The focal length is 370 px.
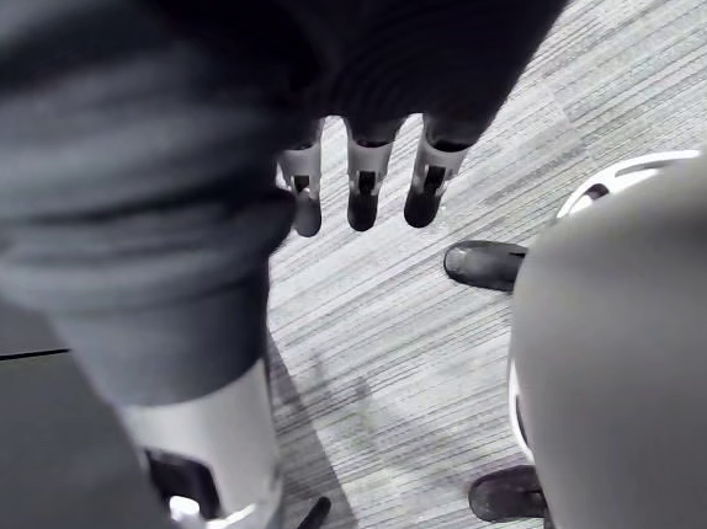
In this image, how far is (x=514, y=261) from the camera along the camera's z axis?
21.39 inches

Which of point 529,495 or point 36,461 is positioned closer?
point 36,461

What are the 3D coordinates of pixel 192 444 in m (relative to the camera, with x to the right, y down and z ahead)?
(-0.030, 0.033, 0.066)

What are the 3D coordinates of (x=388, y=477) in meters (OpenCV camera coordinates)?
(0.059, 0.358, 0.612)

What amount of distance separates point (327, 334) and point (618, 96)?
0.570m

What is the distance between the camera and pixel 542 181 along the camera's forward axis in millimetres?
562

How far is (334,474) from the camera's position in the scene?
0.643 meters

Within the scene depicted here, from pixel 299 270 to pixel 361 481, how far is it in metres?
0.384

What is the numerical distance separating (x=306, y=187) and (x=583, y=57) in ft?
2.000

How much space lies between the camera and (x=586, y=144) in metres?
0.545

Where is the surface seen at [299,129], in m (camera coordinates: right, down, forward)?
(-0.009, -0.023, 0.062)

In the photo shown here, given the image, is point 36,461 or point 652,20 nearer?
point 36,461

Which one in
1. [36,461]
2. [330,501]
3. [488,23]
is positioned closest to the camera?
[488,23]

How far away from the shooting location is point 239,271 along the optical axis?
0.197ft

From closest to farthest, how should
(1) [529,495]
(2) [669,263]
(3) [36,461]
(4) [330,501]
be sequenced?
(2) [669,263] < (3) [36,461] < (1) [529,495] < (4) [330,501]

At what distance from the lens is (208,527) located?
0.252ft

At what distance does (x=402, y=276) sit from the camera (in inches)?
24.49

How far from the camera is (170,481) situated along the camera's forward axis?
0.225 ft

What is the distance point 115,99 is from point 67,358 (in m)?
0.410

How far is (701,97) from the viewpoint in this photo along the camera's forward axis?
1.653 ft

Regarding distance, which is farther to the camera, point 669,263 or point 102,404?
point 102,404

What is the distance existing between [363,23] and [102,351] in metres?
0.067

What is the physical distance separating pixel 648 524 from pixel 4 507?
395mm
